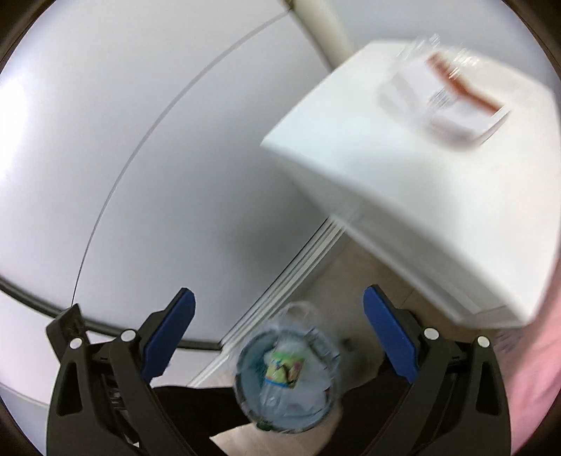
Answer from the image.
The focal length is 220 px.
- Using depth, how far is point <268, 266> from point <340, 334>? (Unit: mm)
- 324 millimetres
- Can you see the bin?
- yes
